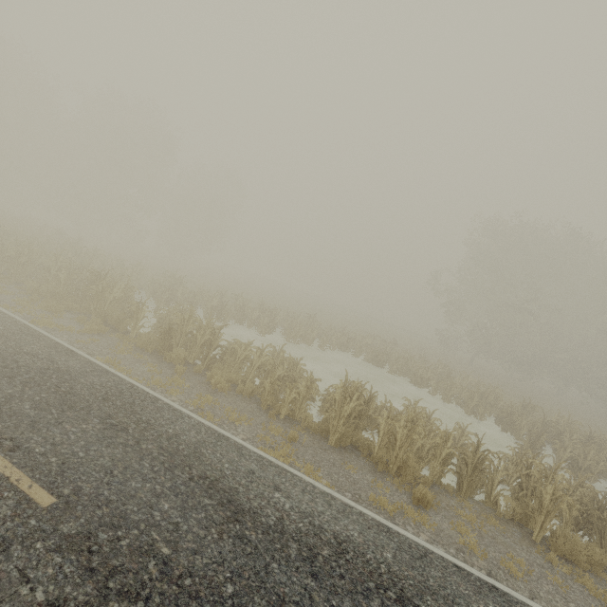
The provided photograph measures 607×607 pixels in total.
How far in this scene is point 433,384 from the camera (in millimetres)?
19438

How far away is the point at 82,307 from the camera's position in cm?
1312

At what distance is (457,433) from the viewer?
487 inches

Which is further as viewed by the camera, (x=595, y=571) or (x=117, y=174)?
(x=117, y=174)

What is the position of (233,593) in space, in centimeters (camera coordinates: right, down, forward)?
(-93, 384, 403)

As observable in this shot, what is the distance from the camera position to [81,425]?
611cm

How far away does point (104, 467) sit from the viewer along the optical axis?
5316 millimetres

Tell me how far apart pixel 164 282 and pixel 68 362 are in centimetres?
1239

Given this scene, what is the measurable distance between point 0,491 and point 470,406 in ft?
64.5

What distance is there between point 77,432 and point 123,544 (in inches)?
107

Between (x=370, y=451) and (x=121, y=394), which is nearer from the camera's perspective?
(x=121, y=394)

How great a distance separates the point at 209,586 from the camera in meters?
4.01

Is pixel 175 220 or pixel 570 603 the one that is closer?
pixel 570 603

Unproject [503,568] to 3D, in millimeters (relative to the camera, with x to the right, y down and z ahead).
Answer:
(4237, 5626, 6441)

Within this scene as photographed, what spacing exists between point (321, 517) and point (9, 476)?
5.18 metres

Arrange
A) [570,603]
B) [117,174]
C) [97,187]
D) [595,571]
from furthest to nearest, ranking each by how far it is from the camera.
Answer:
1. [97,187]
2. [117,174]
3. [595,571]
4. [570,603]

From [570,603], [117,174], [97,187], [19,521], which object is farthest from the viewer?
[97,187]

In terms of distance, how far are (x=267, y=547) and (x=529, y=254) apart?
34.9 m

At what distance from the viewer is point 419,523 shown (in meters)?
6.98
